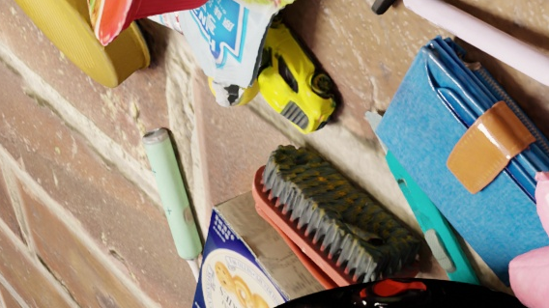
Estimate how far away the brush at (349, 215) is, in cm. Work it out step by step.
Opposite edges: (271, 152), (413, 268)
Real size parallel to the image plane ≈ 13.6 cm
Apparent size = √((413 − 271)² + (268 − 152)²) = 183 px
Focal length ≈ 890 px
Distance from the camera = focal length × real size ÷ apparent size = 890 × 13.6 ÷ 183 = 66.1 cm
